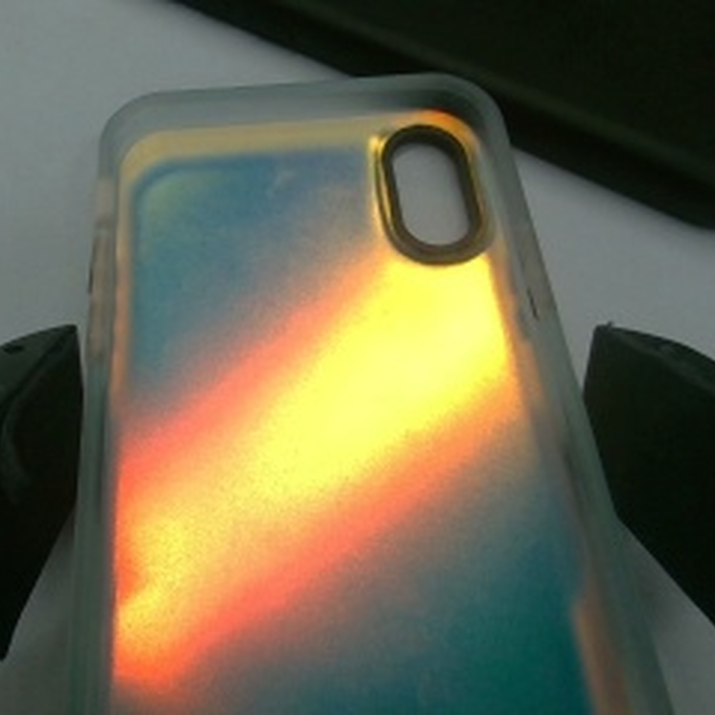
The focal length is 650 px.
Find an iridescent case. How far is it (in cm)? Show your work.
Location: (335, 448)
Opposite edges: (87, 394), (576, 394)
Apparent size = 576 − 87 = 489 px
Physical size ≈ 6.5 cm
Depth = focal length × physical size ÷ apparent size = 650 × 6.5 ÷ 489 = 8.6 cm
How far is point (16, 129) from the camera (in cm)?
13.2
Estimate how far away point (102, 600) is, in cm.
7.9
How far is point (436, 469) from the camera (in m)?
0.08
